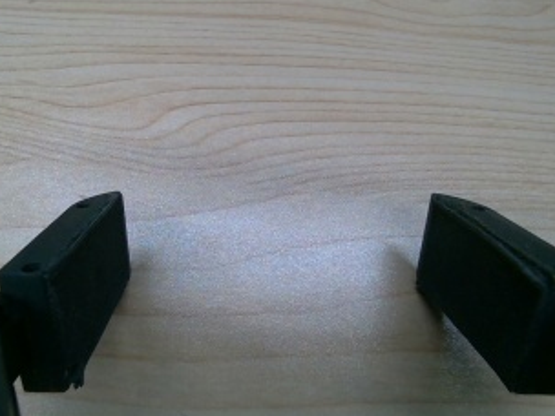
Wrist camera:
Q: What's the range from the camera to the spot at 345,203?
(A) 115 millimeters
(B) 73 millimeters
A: A
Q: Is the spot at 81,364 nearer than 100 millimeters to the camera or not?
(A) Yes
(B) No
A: A
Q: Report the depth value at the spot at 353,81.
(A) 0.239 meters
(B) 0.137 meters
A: B
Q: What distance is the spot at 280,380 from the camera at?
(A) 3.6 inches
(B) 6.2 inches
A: A
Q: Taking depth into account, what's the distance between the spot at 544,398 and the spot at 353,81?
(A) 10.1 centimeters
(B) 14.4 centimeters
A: A
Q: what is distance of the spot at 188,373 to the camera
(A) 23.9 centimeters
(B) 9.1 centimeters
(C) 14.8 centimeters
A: B
